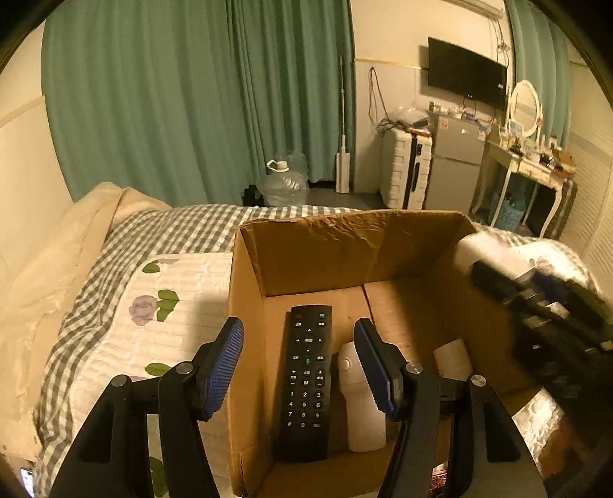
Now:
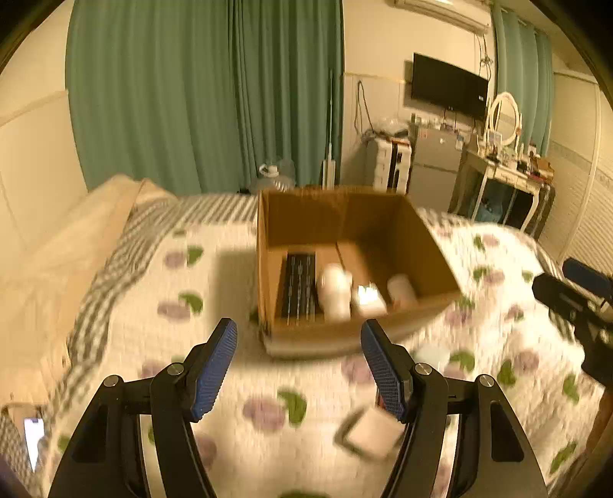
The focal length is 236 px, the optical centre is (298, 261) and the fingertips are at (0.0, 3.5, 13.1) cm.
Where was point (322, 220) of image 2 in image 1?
[344, 255]
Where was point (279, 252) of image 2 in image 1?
[279, 304]
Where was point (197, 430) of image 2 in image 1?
out of view
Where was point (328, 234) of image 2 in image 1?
[353, 273]
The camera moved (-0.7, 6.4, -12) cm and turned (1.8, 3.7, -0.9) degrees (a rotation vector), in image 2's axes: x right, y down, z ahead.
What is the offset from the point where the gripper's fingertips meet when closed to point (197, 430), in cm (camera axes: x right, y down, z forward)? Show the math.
Match in image 1: out of view, so can't triangulate
Estimated depth ≈ 18.1 cm
Right of the camera ≈ -10.4 cm
Down from the camera ≈ 17.5 cm
From the fingertips = (right, down, depth) - fingertips = (-10.4, 17.5, 18.1) - (0.0, 3.5, 13.1) = (-10.4, 14.0, 5.0) cm
Between the fingers? no
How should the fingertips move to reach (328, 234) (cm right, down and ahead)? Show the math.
Match in image 1: (353, 273)
Lens distortion: small
Corrected for the turn = (353, 273) rotated by (-1.8, -3.7, 0.9) degrees = (337, 281)
Disparity in y = 281 - 234 = 47 px
Pixels from centre = 281 - 261 = 20 px
Depth = (focal length · move down - pixels from centre · move ahead) / disparity = (236 · 6.4 - 20 · (-12)) / 47 = (1510.4 - (-240)) / 47 = 1750.4 / 47 = 37.2 cm
Right of the camera ≈ 4.9 cm
Down from the camera ≈ -4.4 cm
From the fingertips = (right, down, depth) - fingertips = (4.9, -4.4, 37.2) - (0.0, 3.5, 13.1) = (4.9, -7.9, 24.1) cm
Between the fingers? no
